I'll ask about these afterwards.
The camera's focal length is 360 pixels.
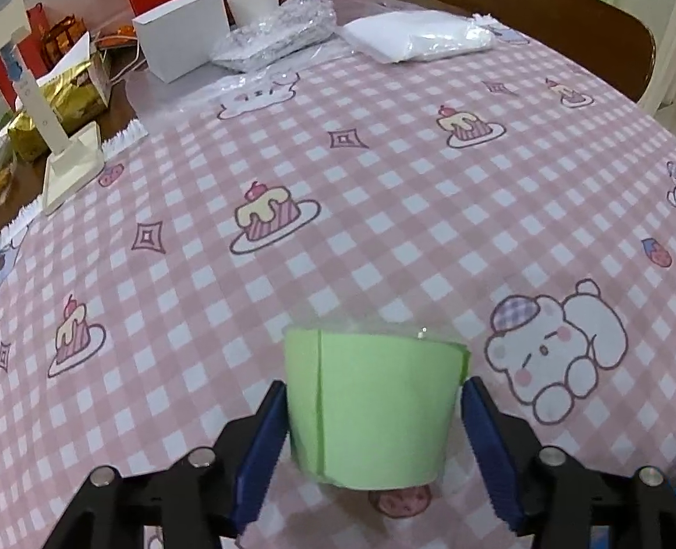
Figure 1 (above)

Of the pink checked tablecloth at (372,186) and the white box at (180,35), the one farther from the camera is the white box.
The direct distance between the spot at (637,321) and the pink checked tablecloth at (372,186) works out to 172 mm.
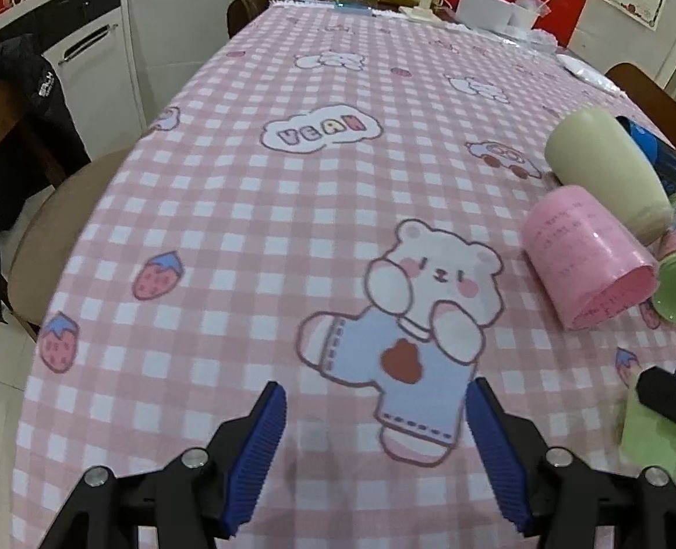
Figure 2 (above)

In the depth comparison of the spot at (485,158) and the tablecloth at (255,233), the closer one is the tablecloth at (255,233).
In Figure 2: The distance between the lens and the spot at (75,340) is 143 mm.
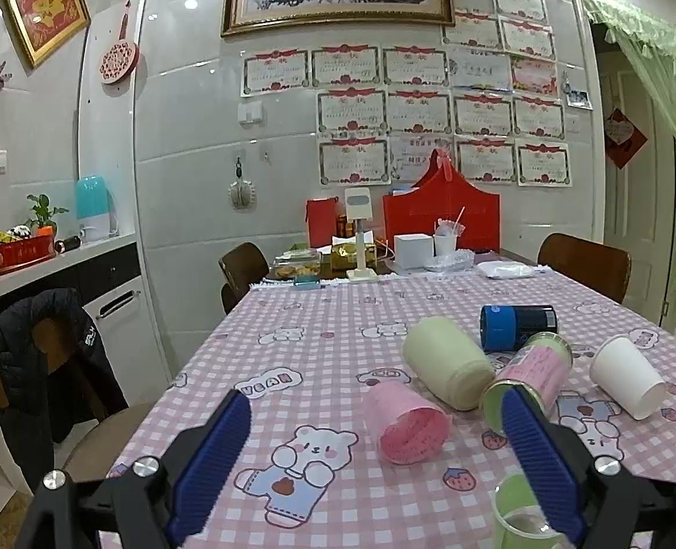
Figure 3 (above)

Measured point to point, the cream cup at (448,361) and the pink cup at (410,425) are 97 mm apart.
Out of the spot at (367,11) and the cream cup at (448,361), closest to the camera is the cream cup at (448,361).
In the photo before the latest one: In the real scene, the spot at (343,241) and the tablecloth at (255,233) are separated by 48 mm, point to point.
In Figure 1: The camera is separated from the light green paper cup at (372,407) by 89 mm.
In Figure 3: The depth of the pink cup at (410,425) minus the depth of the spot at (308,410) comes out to -107 mm.
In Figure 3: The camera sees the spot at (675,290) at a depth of 1487 mm.
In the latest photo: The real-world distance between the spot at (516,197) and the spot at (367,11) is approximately 1013 mm.
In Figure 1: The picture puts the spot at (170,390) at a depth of 152 mm.
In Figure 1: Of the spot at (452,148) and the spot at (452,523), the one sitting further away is the spot at (452,148).
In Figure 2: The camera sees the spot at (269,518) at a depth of 112 mm.
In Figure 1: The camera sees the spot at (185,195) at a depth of 221 mm.
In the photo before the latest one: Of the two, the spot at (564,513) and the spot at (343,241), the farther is the spot at (343,241).
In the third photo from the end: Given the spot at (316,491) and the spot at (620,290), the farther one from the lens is the spot at (620,290).
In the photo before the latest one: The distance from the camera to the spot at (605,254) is 141 mm.
